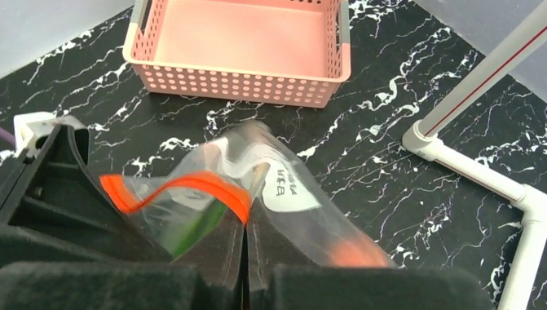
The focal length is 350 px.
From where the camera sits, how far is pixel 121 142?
48.2 centimetres

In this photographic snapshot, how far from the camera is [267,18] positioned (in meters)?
0.590

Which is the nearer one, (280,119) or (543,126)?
(280,119)

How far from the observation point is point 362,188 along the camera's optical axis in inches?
19.47

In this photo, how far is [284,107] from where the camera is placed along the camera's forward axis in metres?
0.532

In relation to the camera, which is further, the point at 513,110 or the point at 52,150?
the point at 513,110

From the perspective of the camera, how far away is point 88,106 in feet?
1.631

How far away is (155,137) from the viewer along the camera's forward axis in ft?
1.608

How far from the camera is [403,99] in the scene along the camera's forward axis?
0.561m

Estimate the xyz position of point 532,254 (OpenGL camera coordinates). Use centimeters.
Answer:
(32.1, -12.3, -45.5)

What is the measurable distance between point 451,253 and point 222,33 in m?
0.463

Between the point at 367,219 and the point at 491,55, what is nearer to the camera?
the point at 491,55

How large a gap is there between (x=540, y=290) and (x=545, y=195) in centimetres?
12.3

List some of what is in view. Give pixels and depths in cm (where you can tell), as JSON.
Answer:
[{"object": "pink perforated basket", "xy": [238, 84], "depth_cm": 48.4}, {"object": "zipper", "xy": [207, 182]}, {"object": "white label", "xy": [287, 190]}]

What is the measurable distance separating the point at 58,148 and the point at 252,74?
290 mm

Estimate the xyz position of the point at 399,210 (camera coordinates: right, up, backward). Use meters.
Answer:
(0.170, -0.076, -0.488)

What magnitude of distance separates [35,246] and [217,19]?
1.667 feet

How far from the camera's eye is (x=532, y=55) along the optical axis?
56.8 cm
